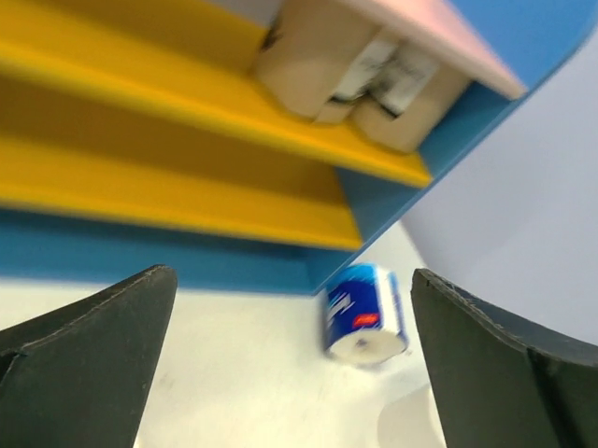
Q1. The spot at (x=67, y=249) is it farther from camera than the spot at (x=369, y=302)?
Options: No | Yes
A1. No

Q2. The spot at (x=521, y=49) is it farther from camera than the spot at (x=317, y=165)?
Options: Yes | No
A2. No

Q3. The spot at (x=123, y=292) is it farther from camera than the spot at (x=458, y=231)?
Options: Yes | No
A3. No

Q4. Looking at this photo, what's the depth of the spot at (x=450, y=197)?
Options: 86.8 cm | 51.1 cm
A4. 86.8 cm

